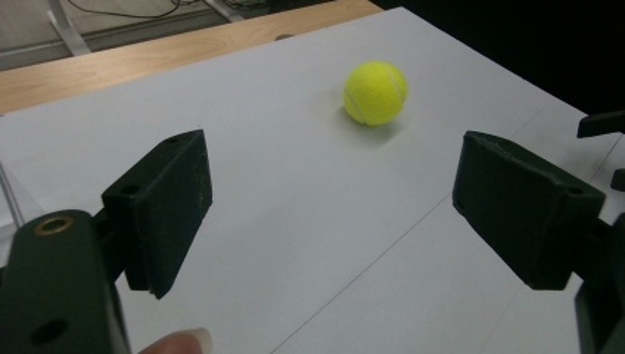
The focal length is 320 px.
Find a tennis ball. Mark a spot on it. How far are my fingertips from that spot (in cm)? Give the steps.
Where the fingertips would meet: pixel (326, 163), depth ≈ 10.8 cm
Tennis ball: pixel (376, 86), depth ≈ 31.2 cm
Ahead = object depth − fingertip depth = 31.2 − 10.8 = 20.4 cm
Right of the fingertips ≈ 5.8 cm
Down from the fingertips ≈ -8.4 cm
Straight-line distance = √(ahead² + right² + down²) = √(20.4² + 5.8² + (-8.4)²) = 22.8 cm
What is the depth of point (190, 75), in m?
0.359
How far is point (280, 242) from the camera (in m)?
0.246
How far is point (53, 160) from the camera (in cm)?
25.8
